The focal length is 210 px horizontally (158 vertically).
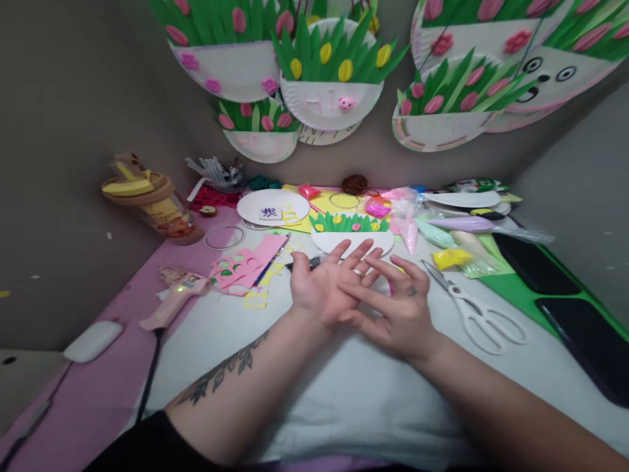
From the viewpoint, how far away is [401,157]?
50.8cm

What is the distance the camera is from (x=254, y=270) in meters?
0.366

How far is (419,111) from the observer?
36.4cm

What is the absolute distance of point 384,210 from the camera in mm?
469

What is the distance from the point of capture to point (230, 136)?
464mm

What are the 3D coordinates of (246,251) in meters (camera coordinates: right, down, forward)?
(-0.134, 0.040, 0.404)

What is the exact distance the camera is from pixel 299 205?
51.3 cm

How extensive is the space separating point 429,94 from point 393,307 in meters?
0.440

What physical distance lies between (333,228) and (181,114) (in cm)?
49.8

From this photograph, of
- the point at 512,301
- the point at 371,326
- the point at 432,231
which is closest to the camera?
the point at 371,326

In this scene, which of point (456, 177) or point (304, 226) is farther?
point (456, 177)

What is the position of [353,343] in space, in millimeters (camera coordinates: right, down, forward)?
(53, 197, 285)

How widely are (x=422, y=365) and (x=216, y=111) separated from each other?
0.648 m

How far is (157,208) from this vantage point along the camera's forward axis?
331 millimetres

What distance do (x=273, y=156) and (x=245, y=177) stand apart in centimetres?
12.3

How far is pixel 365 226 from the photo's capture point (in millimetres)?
459

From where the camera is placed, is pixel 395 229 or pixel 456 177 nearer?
pixel 395 229

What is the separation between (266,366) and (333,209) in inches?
16.00

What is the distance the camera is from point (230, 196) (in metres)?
0.527

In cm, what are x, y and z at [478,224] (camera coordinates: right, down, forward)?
(32.5, -3.2, 41.3)

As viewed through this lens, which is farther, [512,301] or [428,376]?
[512,301]

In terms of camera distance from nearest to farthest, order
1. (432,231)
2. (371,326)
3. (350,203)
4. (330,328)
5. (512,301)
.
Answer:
(371,326), (330,328), (512,301), (432,231), (350,203)

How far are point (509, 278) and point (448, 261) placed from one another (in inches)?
4.74
